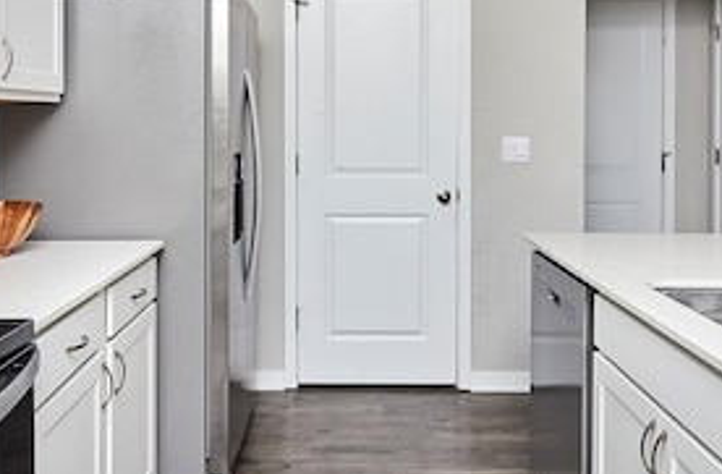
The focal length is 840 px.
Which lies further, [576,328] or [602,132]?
[602,132]

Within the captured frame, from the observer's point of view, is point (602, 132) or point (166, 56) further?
point (602, 132)

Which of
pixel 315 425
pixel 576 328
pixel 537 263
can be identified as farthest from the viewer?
pixel 315 425

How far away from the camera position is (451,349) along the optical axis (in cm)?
411

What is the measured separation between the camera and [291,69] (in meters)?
3.86

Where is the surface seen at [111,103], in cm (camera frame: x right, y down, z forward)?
(-83, -44, 271)

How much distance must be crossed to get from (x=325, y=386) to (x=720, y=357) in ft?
9.16

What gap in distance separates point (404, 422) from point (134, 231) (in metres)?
1.50

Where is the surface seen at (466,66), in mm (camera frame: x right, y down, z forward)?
(490, -801, 3901)

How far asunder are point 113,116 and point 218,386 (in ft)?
3.13

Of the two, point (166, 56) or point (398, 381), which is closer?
point (166, 56)

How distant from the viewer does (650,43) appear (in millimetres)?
4922

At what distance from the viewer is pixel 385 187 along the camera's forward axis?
3988 mm

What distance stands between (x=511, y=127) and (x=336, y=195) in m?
0.89

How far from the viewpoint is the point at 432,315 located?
13.4ft

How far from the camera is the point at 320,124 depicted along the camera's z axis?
392cm

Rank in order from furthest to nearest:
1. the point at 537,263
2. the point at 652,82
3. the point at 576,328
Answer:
the point at 652,82
the point at 537,263
the point at 576,328

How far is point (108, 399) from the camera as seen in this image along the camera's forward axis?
2.25m

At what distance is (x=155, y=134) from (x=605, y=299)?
4.85 ft

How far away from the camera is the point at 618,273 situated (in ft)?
7.25

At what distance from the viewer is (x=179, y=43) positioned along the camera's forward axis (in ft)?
8.81

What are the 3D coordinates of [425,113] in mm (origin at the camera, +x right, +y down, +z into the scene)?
(296, -586, 3944)

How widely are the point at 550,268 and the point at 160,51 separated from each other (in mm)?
1409
